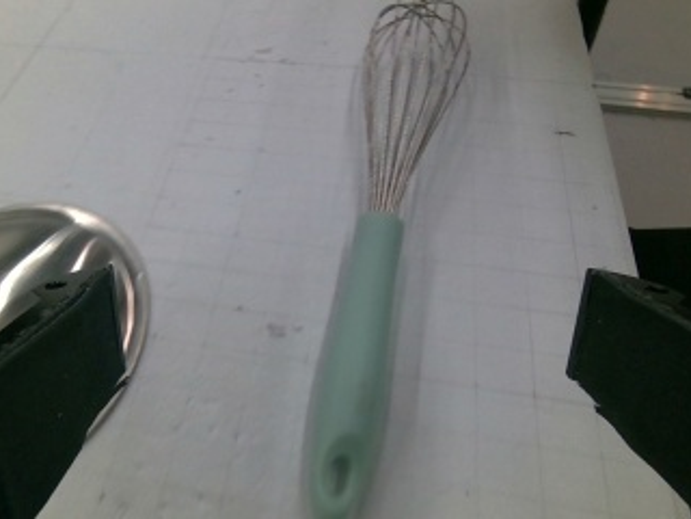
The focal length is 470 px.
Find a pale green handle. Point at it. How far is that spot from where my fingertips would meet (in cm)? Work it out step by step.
Where the fingertips would meet: at (340, 285), depth ≈ 11.2 cm
Pale green handle: at (353, 370), depth ≈ 17.7 cm
Ahead = object depth − fingertip depth = 17.7 − 11.2 = 6.5 cm
Right of the fingertips ≈ 1.1 cm
Down from the fingertips ≈ 3.6 cm
Total distance = √(ahead² + right² + down²) = √(6.5² + 1.1² + 3.6²) = 7.5 cm
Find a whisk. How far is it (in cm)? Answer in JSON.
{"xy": [417, 52], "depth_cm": 30.5}
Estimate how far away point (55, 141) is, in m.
0.280
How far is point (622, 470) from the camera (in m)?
0.175
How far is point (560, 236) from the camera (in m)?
0.229
